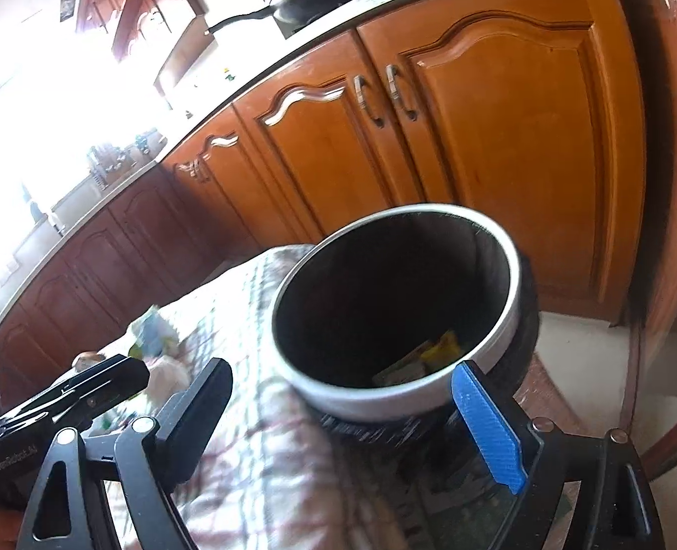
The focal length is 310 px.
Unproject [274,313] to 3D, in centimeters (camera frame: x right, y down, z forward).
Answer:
(-5.4, 3.3, 25.6)

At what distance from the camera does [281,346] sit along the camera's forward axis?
0.755ft

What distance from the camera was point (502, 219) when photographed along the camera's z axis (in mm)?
539

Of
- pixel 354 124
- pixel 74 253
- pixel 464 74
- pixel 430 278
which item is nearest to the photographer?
pixel 430 278

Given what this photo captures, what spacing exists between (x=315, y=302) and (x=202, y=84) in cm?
194.1

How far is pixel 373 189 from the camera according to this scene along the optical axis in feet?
2.26

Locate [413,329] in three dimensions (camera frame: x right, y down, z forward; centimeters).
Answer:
(8.8, 6.3, 34.8)

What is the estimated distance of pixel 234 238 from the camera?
139.5cm

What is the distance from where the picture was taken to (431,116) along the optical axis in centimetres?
47.9

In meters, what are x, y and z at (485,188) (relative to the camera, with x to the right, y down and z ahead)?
(0.276, -0.163, 0.515)

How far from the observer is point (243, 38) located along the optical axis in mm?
868

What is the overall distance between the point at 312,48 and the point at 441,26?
0.869 ft

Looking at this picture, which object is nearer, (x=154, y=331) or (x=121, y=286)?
(x=154, y=331)

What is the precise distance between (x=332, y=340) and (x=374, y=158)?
1.490 feet

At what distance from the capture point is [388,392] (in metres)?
0.16

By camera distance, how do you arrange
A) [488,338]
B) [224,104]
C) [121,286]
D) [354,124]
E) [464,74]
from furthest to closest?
[121,286] > [224,104] > [354,124] > [464,74] > [488,338]

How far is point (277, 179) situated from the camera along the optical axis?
87.4 cm

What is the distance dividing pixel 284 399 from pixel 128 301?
154.9 cm

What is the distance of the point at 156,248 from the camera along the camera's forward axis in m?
1.42

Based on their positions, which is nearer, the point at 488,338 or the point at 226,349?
the point at 488,338

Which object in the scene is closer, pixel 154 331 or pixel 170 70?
pixel 154 331

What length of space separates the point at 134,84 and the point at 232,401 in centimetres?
227.3

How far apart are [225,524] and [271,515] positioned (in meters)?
0.04
